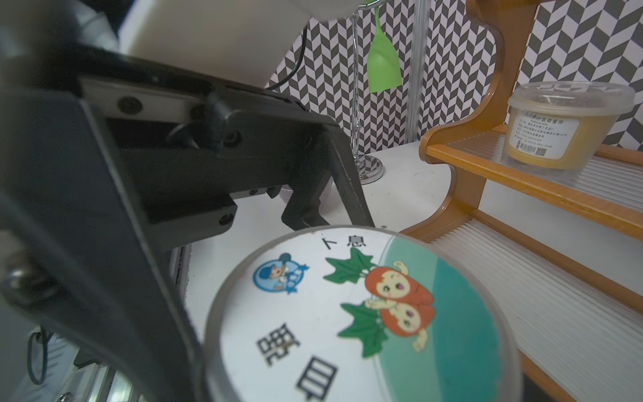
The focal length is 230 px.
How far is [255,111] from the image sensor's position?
87 millimetres

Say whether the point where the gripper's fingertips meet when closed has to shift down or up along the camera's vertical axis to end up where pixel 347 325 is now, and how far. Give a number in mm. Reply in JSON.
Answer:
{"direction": "up", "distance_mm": 21}

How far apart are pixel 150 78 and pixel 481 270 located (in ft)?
1.216

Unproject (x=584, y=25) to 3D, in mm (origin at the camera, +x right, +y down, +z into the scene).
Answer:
(421, -288, 375)

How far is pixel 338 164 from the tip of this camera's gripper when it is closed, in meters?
0.076

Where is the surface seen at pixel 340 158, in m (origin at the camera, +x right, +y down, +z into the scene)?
(0.004, -0.024, 0.118)

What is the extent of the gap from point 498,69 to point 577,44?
26.9 centimetres

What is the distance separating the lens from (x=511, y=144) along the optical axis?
0.660ft

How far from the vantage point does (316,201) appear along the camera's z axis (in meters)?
0.143

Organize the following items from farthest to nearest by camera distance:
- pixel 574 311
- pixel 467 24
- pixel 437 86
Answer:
1. pixel 437 86
2. pixel 467 24
3. pixel 574 311

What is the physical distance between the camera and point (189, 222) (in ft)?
0.322

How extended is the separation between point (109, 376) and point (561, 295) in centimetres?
51.5

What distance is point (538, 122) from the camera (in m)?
0.177

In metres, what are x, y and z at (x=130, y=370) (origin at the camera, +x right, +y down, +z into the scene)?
(-0.047, 0.035, 0.052)

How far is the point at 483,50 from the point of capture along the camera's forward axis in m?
0.519

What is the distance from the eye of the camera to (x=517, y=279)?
290 millimetres

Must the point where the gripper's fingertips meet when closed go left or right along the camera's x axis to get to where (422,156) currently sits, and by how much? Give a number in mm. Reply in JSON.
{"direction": "right", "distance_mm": 103}

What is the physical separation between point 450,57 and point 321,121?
0.653 meters

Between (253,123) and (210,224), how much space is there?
5.2 centimetres

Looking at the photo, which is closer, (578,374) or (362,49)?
(578,374)

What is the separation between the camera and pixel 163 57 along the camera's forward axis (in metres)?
0.074

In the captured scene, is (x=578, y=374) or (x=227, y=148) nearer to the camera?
(x=227, y=148)

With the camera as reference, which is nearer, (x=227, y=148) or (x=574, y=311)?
(x=227, y=148)

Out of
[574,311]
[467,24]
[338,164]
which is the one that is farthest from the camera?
[467,24]

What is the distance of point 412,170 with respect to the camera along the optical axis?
586 mm

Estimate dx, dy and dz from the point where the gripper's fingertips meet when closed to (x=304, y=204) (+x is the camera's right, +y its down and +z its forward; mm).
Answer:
(-22, -53, 45)

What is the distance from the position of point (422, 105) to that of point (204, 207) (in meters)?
0.764
